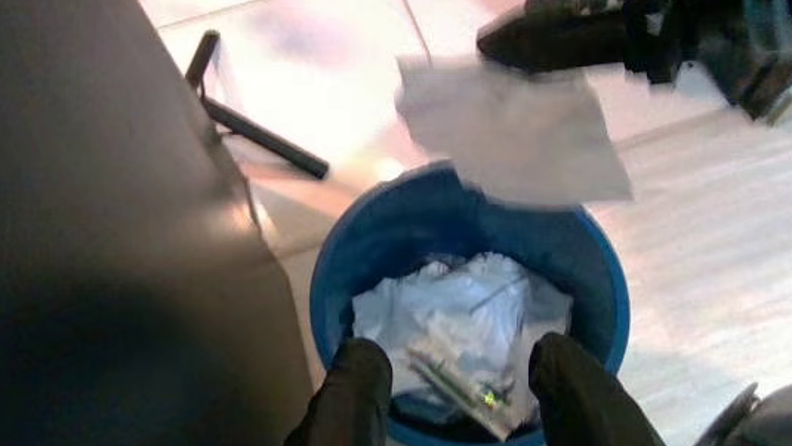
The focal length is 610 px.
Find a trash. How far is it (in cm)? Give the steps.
Position in the image: (455, 323)
Endpoints: (422, 420), (483, 254)
Size in the image = √((483 - 422)² + (420 - 254)²) = 177 px
Actual size ≈ 20.1 cm
Depth = focal length × actual size / size in the image = 610 × 20.1 / 177 = 69.3 cm
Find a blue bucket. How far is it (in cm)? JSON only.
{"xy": [474, 227], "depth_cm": 67.7}
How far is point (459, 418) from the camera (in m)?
0.657
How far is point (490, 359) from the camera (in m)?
0.653
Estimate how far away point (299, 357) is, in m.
0.755
